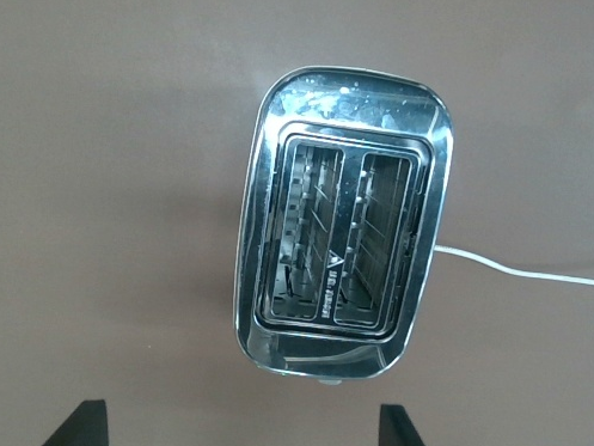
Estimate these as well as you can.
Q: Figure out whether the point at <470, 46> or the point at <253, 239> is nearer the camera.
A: the point at <253, 239>
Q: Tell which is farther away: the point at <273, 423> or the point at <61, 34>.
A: the point at <273, 423>
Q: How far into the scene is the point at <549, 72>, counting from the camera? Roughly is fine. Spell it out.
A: fifty-four centimetres
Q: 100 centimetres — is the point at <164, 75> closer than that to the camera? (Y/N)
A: Y
